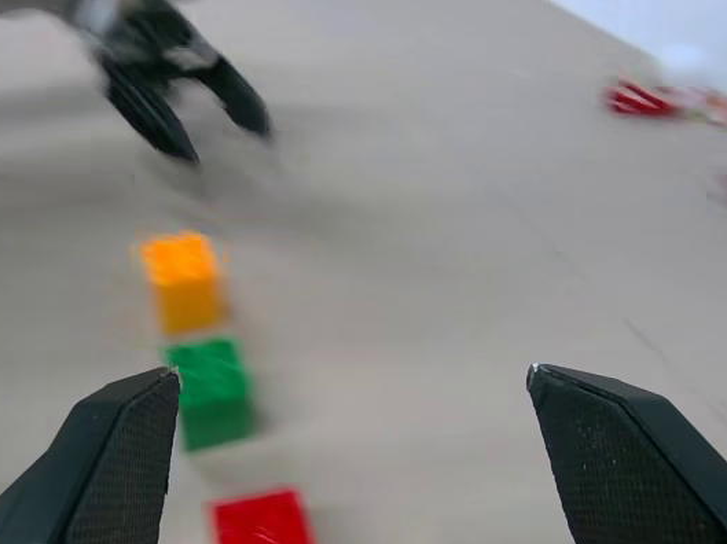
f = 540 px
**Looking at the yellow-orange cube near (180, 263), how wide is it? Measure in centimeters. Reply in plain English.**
In reality, the yellow-orange cube near (180, 263) is 3.1 cm wide.

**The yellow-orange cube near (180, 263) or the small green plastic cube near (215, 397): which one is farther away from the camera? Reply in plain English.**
Given the yellow-orange cube near (180, 263) and the small green plastic cube near (215, 397), the farther one from the lens is the yellow-orange cube.

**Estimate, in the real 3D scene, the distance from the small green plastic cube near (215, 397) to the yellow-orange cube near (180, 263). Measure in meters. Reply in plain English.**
The Euclidean distance from the small green plastic cube near (215, 397) to the yellow-orange cube near (180, 263) measures 0.078 m.

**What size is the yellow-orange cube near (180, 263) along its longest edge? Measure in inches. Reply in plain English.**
Lengthwise, the yellow-orange cube near (180, 263) comes in at around 1.8 in.

